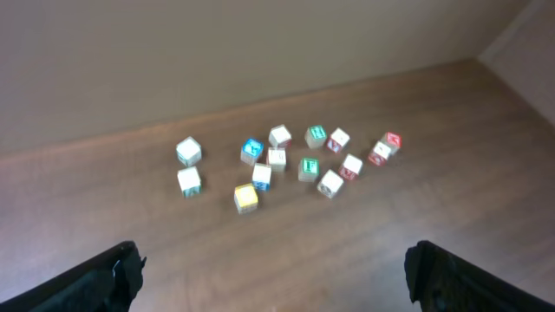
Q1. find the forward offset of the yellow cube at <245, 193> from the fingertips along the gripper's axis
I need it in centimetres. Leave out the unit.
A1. 30.5

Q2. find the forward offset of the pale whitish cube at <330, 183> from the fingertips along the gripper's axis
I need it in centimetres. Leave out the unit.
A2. 34.2

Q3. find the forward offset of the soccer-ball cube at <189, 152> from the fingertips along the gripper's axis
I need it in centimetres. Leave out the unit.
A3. 35.7

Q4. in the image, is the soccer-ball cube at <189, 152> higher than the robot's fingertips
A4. yes

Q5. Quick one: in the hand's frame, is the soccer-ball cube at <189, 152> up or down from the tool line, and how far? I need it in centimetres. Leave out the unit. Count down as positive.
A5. 13.0

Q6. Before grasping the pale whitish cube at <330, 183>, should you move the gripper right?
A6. yes

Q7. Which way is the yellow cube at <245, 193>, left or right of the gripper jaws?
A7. left

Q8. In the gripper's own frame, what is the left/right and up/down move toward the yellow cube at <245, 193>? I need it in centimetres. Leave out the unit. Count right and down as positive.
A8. (-5.2, 17.7)

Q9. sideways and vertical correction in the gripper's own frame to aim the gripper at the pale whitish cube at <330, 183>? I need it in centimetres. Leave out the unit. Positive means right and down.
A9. (8.9, 18.0)

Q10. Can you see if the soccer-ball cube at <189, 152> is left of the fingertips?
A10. yes

